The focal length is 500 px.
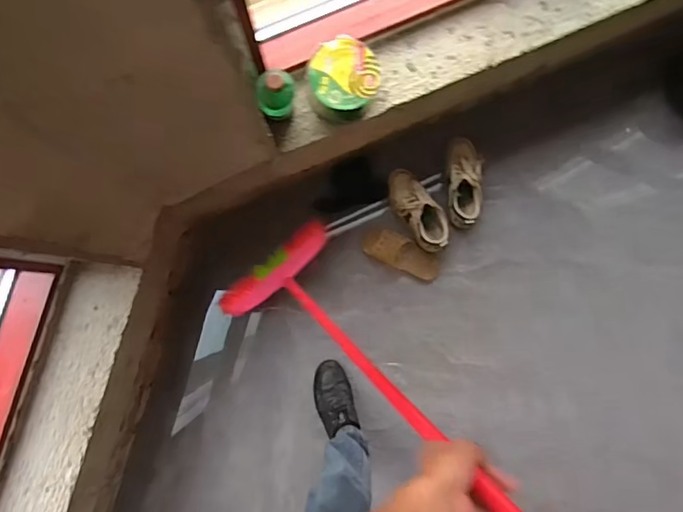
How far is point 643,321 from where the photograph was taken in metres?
1.511

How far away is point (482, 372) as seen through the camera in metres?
1.370

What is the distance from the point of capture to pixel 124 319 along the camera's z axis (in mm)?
1033

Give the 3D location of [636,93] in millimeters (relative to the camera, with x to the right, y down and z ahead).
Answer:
(868, -478, 1467)

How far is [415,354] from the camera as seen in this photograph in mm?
1350

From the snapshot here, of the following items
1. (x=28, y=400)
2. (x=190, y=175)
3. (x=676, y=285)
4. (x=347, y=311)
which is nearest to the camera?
(x=190, y=175)

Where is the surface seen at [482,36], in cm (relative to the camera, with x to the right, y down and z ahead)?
(30.8, -48.1, 109.1)

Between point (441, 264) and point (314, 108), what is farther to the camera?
point (441, 264)

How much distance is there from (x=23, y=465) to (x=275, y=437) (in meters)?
0.580

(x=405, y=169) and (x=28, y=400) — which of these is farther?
(x=405, y=169)

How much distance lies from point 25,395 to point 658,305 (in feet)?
5.647

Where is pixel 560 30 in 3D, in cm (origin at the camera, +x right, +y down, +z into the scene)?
(49.0, -50.4, 111.4)

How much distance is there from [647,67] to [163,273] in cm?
142.3

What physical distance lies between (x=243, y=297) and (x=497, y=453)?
80.2cm

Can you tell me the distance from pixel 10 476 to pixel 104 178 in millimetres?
702

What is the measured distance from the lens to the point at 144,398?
1.297 m

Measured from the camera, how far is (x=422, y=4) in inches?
41.81

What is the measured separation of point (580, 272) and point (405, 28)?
32.81 inches

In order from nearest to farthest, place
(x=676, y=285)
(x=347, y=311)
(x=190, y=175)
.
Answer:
1. (x=190, y=175)
2. (x=347, y=311)
3. (x=676, y=285)

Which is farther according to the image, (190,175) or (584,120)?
(584,120)

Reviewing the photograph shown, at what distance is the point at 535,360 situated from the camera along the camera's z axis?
138.8cm

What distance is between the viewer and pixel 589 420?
55.36 inches

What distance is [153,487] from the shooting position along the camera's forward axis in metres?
1.328
